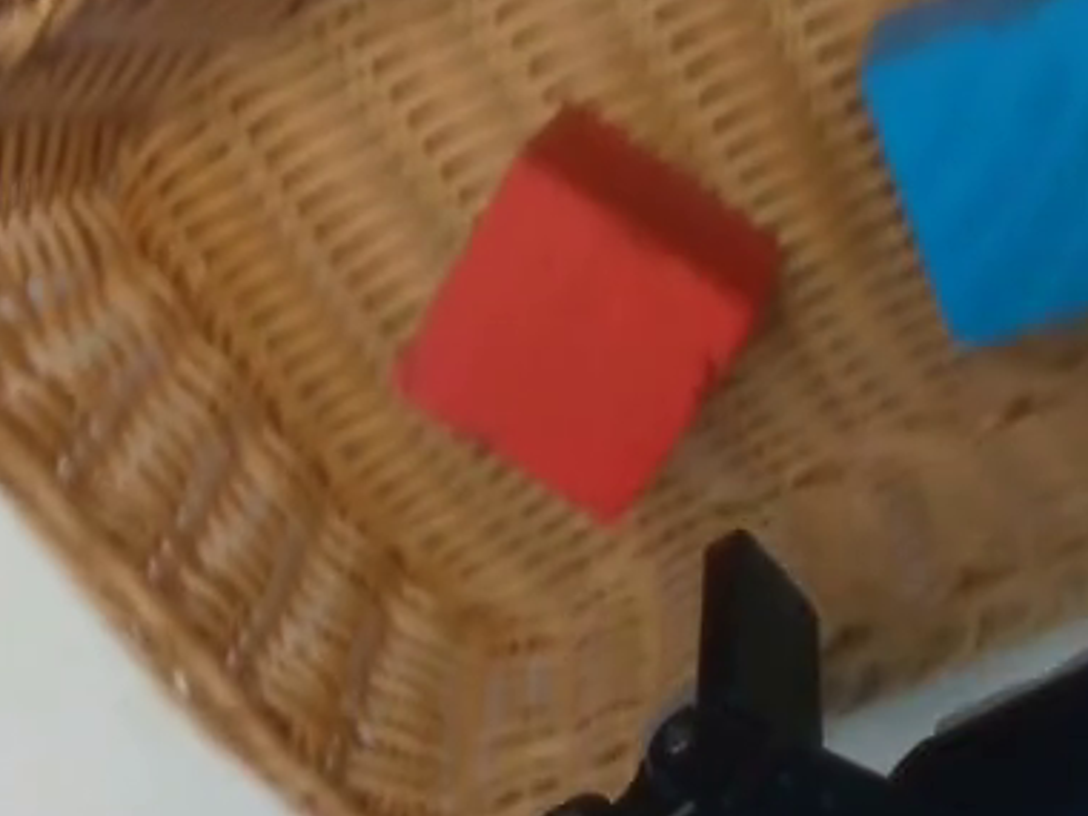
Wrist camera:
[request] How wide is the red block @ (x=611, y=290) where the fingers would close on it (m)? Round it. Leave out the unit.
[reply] 0.05
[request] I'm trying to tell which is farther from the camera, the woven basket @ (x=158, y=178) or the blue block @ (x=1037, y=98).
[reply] woven basket
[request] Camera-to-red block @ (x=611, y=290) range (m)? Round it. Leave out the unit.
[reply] 0.29
